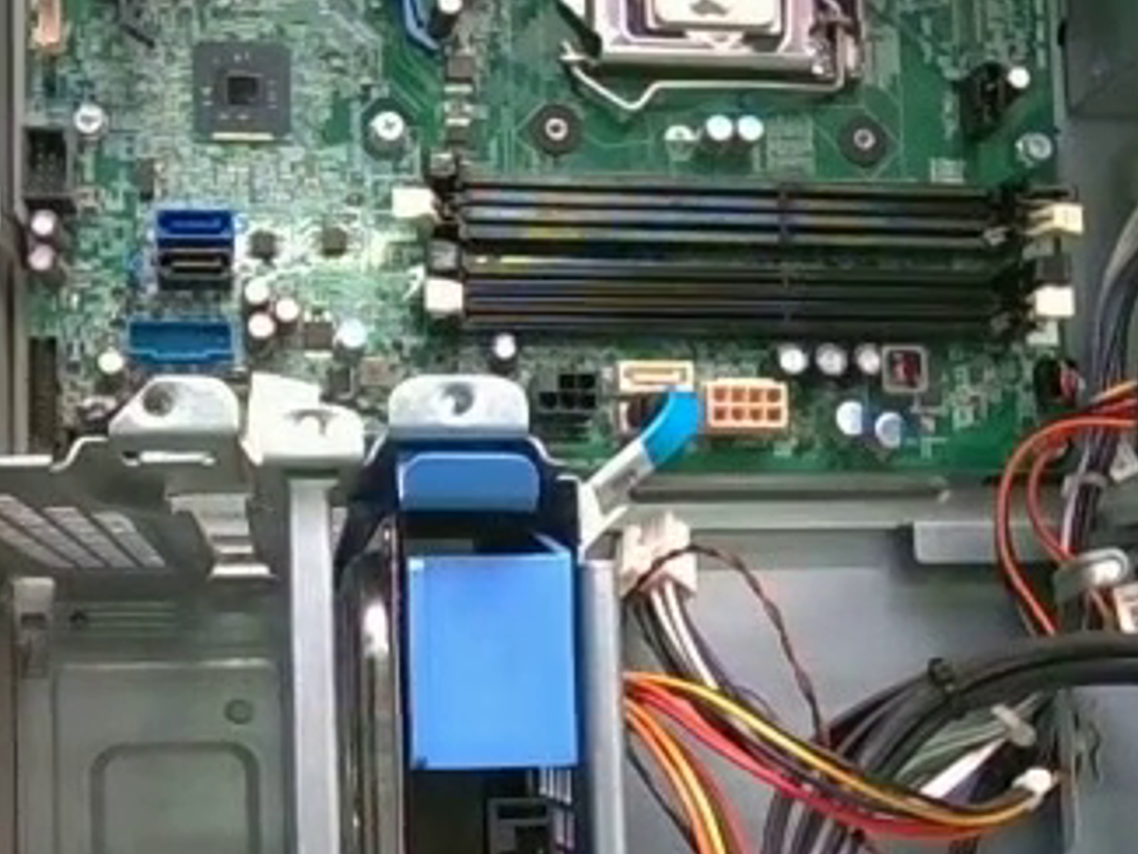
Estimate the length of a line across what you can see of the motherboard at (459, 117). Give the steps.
Real size ≈ 24.8 cm
Edges: (26, 117), (1052, 117)
Size in pixels = 1052 − 26 = 1026 px
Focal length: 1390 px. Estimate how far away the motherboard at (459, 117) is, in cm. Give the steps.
Depth = focal length × real size ÷ size in pixels = 1390 × 24.8 ÷ 1026 = 33.6 cm
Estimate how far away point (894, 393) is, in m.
0.33
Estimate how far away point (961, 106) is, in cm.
34.0
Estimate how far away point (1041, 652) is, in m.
0.28
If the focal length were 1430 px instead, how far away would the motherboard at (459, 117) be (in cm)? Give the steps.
Depth = focal length × real size ÷ size in pixels = 1430 × 24.8 ÷ 1026 = 34.6 cm
